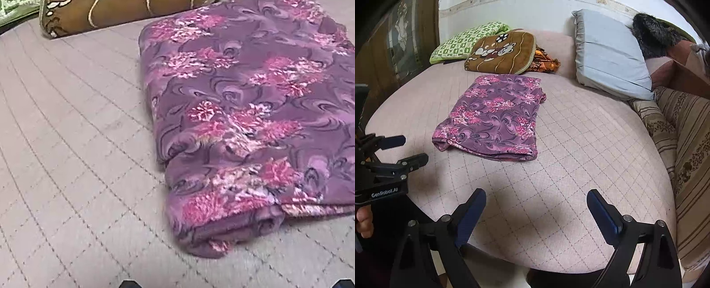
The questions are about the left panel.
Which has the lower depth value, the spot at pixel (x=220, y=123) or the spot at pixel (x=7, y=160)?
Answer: The spot at pixel (x=220, y=123)
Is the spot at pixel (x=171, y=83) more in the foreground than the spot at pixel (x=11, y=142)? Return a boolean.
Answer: True
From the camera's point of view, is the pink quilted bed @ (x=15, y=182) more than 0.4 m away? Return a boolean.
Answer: False
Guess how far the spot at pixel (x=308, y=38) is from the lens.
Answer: 0.305 m
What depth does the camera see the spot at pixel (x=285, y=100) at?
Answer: 0.254 m
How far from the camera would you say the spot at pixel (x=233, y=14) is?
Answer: 0.340 m
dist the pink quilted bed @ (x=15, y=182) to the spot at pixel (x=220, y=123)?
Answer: 0.218 m
